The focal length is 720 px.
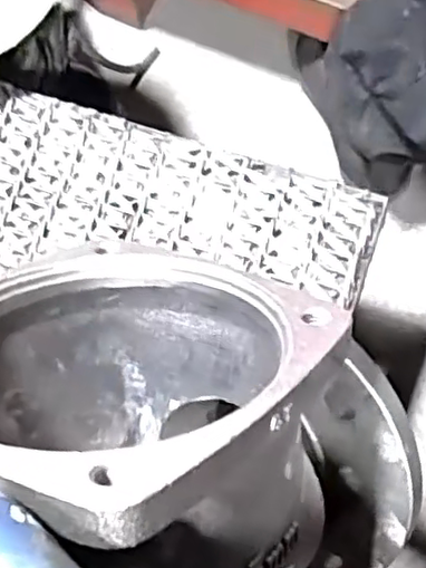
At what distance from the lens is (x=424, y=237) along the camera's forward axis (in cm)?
72.0

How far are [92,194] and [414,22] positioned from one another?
25.3cm

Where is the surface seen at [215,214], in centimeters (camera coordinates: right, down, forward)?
(0.3, -4.6, 51.4)

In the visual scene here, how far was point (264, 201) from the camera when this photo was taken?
0.511 metres

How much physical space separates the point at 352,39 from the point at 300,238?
0.154 m

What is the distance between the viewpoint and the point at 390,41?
531 millimetres

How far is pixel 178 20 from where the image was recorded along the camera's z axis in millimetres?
813

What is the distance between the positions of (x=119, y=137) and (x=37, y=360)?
9.66 inches

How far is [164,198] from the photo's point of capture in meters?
0.524

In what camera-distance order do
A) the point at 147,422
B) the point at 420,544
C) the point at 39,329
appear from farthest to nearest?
the point at 420,544, the point at 147,422, the point at 39,329

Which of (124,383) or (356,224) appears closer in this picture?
(124,383)

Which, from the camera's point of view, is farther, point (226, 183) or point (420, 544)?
point (420, 544)

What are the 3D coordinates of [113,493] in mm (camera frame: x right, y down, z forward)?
(-28, 59, 199)

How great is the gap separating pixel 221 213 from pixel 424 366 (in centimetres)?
27.9

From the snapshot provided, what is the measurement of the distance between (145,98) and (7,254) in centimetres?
34.2

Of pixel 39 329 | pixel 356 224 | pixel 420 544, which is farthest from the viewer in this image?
pixel 420 544

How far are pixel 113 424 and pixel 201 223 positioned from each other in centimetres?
18.9

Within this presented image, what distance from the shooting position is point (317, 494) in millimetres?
315

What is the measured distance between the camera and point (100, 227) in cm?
52.3

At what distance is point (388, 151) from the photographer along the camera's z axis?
2.014ft

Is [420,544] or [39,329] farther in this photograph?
[420,544]

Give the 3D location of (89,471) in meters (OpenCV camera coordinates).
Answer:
(-0.035, 0.055, 0.207)

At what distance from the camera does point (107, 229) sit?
52.2 centimetres
